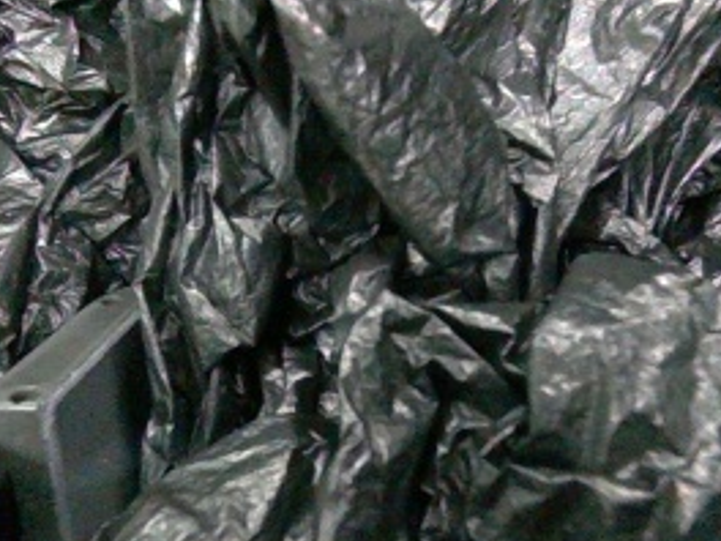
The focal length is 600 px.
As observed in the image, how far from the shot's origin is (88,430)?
0.244 feet

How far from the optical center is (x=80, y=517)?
7.2cm

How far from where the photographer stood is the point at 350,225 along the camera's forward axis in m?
0.088

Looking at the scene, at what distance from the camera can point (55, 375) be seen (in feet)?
0.238

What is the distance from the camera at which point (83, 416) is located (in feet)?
0.242

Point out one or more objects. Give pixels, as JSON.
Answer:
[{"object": "bag", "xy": [391, 236]}]

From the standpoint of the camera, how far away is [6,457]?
0.069 metres
